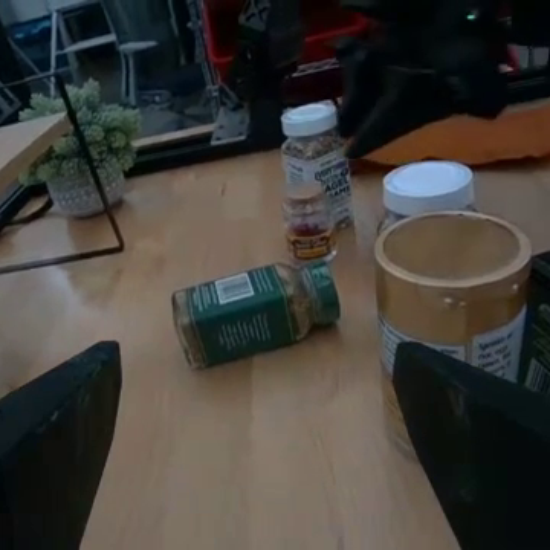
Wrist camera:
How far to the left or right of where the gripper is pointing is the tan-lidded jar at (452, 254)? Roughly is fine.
right 4in
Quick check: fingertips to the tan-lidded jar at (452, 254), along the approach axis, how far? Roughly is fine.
4in
